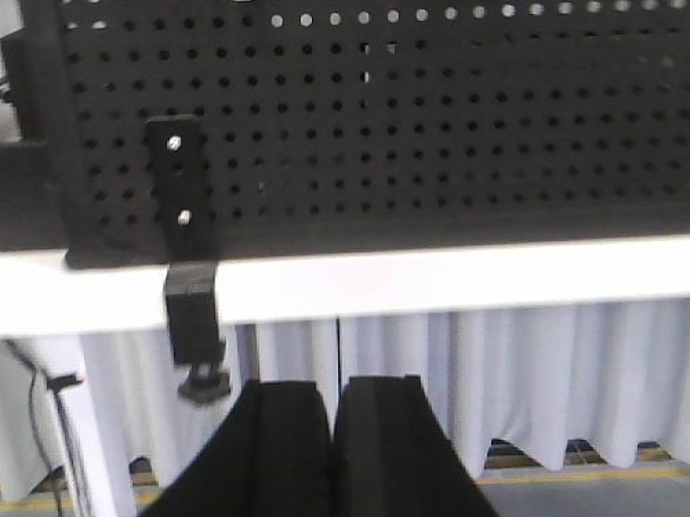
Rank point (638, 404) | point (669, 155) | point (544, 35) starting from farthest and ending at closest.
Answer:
point (638, 404), point (669, 155), point (544, 35)

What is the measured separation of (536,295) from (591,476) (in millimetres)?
1161

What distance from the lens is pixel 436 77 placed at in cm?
39.3

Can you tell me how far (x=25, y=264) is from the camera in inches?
17.36

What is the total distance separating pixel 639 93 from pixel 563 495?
117.5 cm

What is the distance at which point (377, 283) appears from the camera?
16.81 inches

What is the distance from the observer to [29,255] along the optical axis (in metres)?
0.45

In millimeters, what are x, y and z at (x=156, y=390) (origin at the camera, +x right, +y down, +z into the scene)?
(-360, 253, 1298)

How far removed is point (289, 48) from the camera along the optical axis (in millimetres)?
380

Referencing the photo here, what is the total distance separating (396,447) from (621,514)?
56.65 inches

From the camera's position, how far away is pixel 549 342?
1309 millimetres

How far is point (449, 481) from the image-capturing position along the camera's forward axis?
89 mm

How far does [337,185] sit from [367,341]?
0.88m

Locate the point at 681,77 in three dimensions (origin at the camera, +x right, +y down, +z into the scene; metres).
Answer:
(0.197, -0.106, 0.405)

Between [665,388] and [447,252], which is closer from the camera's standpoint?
[447,252]

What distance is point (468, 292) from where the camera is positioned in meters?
0.43

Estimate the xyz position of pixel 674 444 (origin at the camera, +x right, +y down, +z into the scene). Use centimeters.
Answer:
(68.5, 38.8, 144.9)

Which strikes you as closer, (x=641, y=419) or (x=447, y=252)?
(x=447, y=252)

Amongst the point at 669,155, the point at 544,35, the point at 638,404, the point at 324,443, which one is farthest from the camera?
the point at 638,404

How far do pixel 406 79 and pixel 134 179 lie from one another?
0.17 metres

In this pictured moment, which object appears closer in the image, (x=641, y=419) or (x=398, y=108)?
(x=398, y=108)

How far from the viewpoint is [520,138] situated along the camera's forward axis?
41.3 cm

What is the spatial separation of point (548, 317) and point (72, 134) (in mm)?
1061
